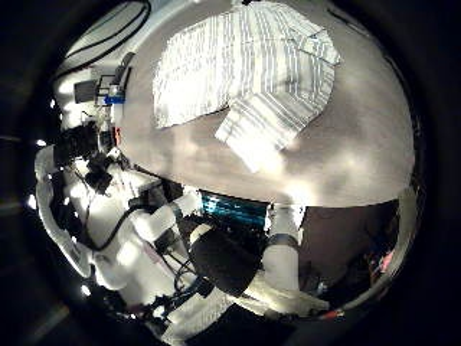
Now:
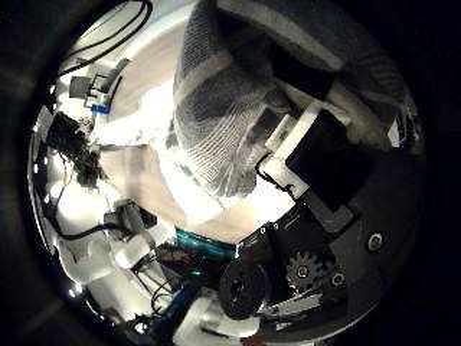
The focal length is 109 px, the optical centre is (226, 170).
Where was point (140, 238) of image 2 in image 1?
[165, 209]
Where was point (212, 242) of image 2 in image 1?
[241, 209]
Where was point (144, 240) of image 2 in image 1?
[170, 210]
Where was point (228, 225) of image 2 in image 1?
[261, 179]
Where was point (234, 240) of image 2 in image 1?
[267, 196]
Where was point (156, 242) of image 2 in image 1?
[182, 212]
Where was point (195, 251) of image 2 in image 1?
[222, 221]
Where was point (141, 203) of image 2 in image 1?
[168, 175]
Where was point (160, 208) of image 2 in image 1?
[188, 174]
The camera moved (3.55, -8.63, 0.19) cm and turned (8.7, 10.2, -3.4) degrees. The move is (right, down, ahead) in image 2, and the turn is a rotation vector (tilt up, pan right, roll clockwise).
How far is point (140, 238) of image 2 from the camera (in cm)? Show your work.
Match in image 1: (165, 209)
Lens distortion: too large to triangulate
Estimated depth: about 34.4 cm
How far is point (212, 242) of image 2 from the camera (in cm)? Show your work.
Match in image 1: (241, 209)
Lens distortion: too large to triangulate
Estimated depth: about 42.8 cm
